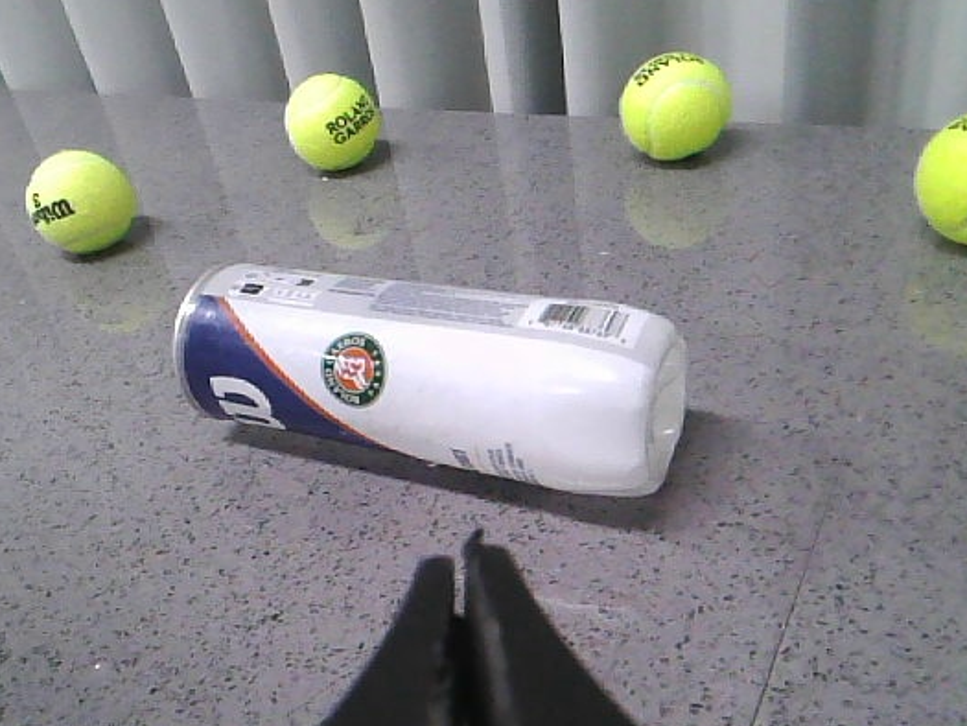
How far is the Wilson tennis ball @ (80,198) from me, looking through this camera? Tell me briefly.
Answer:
That's 0.578 metres.
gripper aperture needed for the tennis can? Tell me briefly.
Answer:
Something like 0.067 metres.
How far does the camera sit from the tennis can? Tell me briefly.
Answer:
Somewhere near 0.306 metres.
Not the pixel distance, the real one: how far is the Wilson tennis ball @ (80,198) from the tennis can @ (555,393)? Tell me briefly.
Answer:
Around 0.405 metres.
